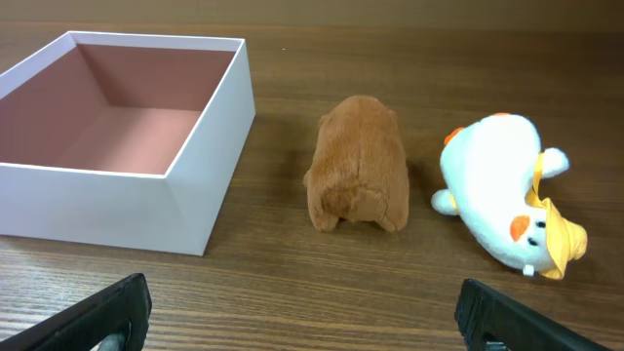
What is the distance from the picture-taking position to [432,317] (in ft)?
0.71

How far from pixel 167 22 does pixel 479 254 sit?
0.61 m

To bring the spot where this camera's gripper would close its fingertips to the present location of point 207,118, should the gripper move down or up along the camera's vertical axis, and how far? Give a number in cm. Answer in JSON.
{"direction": "up", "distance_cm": 7.6}

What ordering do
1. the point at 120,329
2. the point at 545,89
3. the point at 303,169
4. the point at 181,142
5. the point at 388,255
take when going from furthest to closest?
the point at 545,89
the point at 181,142
the point at 303,169
the point at 388,255
the point at 120,329

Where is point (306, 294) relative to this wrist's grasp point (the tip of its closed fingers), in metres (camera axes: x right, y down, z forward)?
(-0.002, 0.052, 0.133)

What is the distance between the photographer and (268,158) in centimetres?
32.6

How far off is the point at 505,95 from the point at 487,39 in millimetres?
174

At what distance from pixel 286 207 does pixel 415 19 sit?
17.79 inches

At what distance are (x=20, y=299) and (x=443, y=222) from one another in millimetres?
329

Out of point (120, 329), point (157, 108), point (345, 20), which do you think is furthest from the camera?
point (345, 20)

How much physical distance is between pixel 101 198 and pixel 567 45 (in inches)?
26.50

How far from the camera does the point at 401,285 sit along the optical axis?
0.23 meters

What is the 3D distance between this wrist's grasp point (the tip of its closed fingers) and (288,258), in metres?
0.16

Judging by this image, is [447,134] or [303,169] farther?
[447,134]

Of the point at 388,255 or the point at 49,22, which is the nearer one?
the point at 388,255

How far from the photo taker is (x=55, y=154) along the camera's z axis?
0.31 meters

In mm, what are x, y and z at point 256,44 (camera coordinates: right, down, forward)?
(-85, -211, 512)

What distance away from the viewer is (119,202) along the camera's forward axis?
0.20 meters

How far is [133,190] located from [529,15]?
2.149ft

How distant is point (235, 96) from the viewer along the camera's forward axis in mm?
296

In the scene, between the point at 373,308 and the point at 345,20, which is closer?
the point at 373,308

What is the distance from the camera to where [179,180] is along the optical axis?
200mm

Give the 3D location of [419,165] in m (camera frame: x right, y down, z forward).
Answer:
(0.112, -0.009, 0.319)

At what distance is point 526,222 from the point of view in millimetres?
217

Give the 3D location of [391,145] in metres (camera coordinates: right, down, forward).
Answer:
(0.060, -0.021, 0.232)

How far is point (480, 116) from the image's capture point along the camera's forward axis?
37.7cm

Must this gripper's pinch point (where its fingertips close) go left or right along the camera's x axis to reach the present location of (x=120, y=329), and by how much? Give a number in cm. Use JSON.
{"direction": "left", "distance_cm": 4.7}
